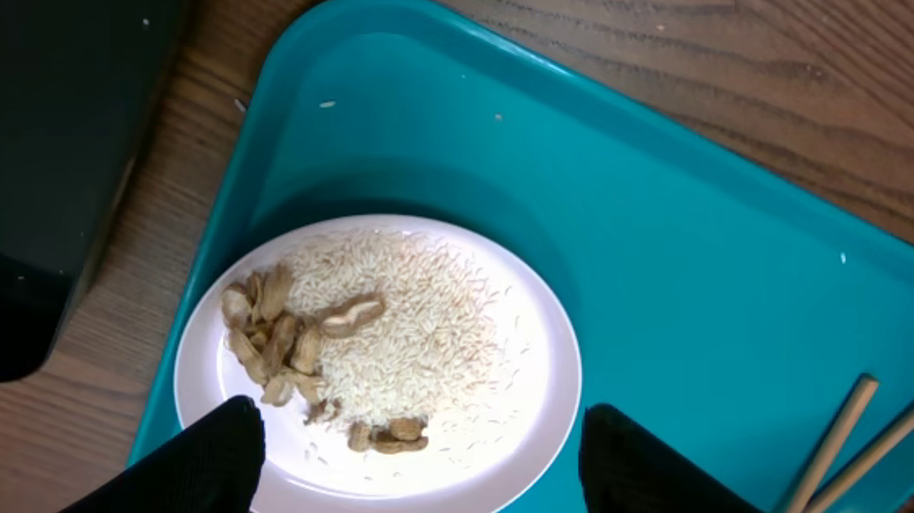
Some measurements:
- If the image were mistakenly rotated a full 360 degrees, which side of centre would the teal tray at (745,298) land on, right or left? Return JSON.
- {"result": "right"}
- If someone looks at a mirrored copy of this photo, which side, left or right, should they search for the teal tray at (745,298)? Return JSON.
- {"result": "left"}
